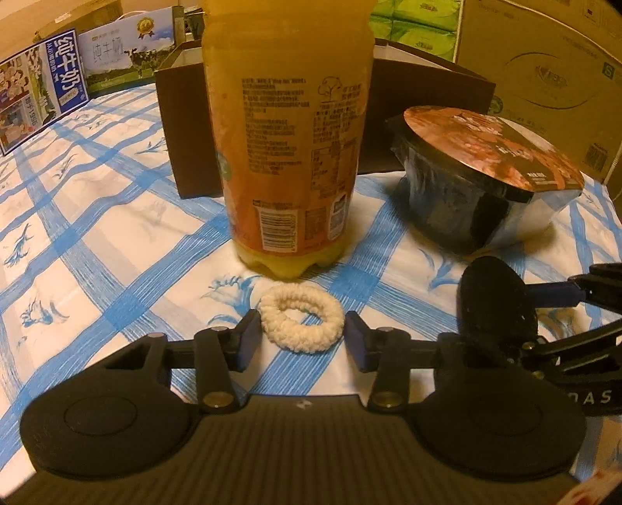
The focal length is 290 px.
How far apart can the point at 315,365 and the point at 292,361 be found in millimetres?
13

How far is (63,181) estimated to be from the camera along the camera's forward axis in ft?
0.886

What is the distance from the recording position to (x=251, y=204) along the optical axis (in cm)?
15.5

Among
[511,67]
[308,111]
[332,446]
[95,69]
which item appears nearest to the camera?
[332,446]

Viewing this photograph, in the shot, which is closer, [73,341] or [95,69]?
[73,341]

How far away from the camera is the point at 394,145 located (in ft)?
0.726

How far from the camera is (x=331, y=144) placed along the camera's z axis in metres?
0.130

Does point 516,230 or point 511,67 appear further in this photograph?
point 511,67

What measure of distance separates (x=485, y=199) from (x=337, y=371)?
0.138 metres

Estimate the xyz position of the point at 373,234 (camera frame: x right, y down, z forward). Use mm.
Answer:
(56, -9, 226)

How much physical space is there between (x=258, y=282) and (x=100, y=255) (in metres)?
0.138

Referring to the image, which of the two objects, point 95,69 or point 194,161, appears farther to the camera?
point 95,69

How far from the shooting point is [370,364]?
0.103 metres

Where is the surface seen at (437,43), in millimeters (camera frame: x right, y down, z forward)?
(264, -399, 422)

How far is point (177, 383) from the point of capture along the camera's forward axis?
131mm

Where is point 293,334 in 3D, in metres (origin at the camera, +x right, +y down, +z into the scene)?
(-0.005, 0.048, 0.154)

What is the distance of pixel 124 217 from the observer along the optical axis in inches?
8.90

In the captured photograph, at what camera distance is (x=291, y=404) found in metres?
0.059

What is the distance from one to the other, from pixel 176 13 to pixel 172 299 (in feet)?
2.350

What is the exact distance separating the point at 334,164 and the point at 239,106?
0.055 m

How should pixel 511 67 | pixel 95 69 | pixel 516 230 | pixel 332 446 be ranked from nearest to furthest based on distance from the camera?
pixel 332 446
pixel 516 230
pixel 511 67
pixel 95 69

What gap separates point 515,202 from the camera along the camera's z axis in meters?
0.150

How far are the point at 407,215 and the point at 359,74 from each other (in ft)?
0.499
